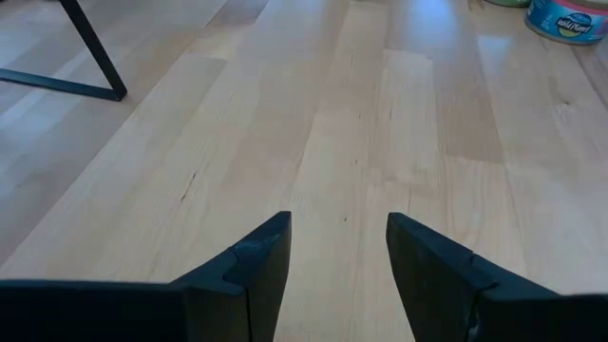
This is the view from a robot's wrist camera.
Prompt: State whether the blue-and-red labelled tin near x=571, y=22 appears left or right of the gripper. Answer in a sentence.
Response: Measured against the claw, the blue-and-red labelled tin near x=571, y=22 lies right.

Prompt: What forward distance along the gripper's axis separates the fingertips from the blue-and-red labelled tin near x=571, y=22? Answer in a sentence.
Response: The gripper's remaining advance to be level with the blue-and-red labelled tin near x=571, y=22 is 23 cm.

